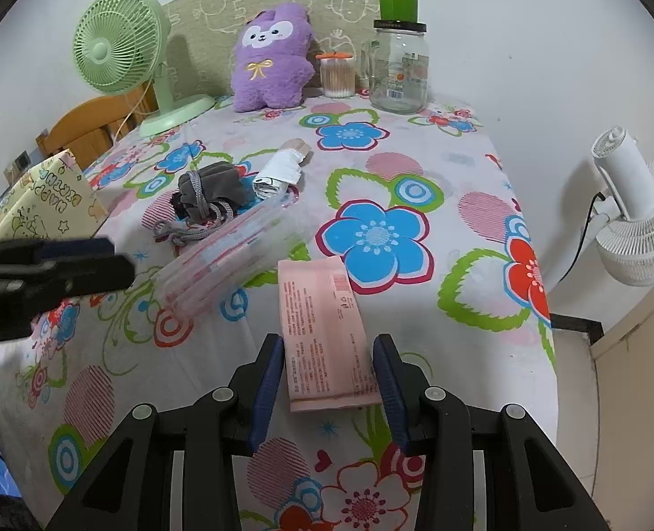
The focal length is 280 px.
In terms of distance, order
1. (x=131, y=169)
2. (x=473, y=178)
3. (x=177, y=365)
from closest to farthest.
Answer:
(x=177, y=365) → (x=473, y=178) → (x=131, y=169)

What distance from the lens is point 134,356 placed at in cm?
13.4

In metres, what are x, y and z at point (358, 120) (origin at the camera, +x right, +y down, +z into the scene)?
(0.041, -0.188, 0.320)

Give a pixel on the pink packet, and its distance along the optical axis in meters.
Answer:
[325, 332], 0.126 meters

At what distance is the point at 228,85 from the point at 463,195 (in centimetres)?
54.7

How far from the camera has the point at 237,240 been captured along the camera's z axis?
0.549ft

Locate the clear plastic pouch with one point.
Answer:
[236,257]

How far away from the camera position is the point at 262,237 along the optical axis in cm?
17.2

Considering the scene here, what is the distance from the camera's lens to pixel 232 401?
0.072 m

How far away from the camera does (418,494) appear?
0.084 meters

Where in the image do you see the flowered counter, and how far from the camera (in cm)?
(473, 216), 19.2 cm

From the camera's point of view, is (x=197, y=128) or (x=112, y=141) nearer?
(x=197, y=128)

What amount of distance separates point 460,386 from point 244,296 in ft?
0.426

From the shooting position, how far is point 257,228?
0.174 meters

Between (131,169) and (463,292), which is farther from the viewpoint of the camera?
(131,169)

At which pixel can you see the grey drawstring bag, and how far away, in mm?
[209, 192], 184 mm

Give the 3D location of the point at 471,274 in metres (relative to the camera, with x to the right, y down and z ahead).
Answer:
(0.091, 0.006, 0.157)

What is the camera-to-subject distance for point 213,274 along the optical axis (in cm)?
15.5

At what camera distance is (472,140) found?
0.925 ft

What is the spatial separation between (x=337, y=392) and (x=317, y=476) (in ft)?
0.136

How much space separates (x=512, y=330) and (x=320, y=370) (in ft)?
0.367
